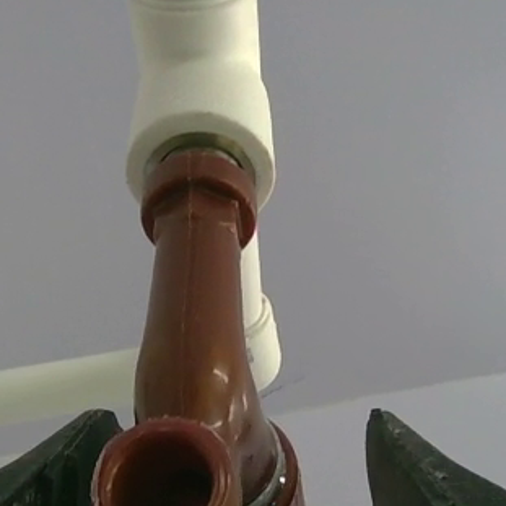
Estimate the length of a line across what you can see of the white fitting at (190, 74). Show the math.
Physical size: about 2.9 cm
Opposite edges: (140, 74), (259, 74)
Size in the image = 259 - 140 = 119 px
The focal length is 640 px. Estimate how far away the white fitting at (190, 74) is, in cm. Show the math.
Depth = focal length * physical size / size in the image = 640 * 2.9 / 119 = 15.6 cm
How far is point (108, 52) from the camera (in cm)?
45.4
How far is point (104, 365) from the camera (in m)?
0.278
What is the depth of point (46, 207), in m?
0.514
